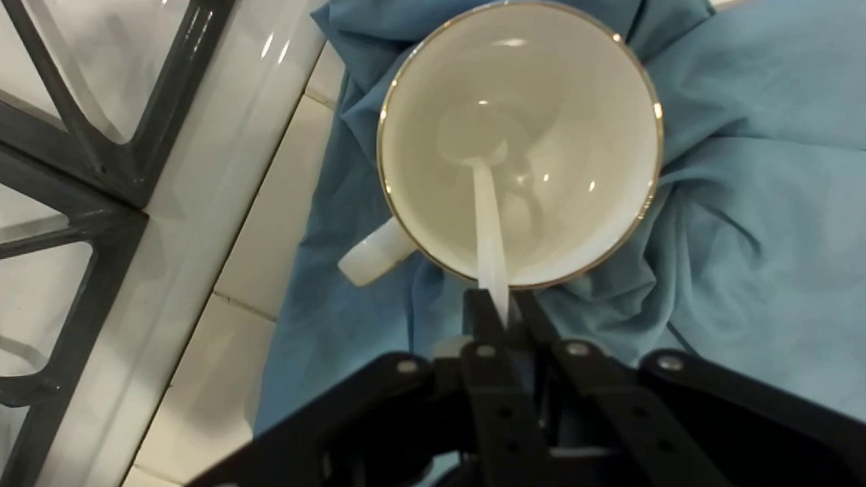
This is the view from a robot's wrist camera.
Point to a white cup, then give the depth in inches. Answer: column 583, row 240, 7.7 in
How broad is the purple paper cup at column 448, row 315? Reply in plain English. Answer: I can't tell, because I don't see any purple paper cup.
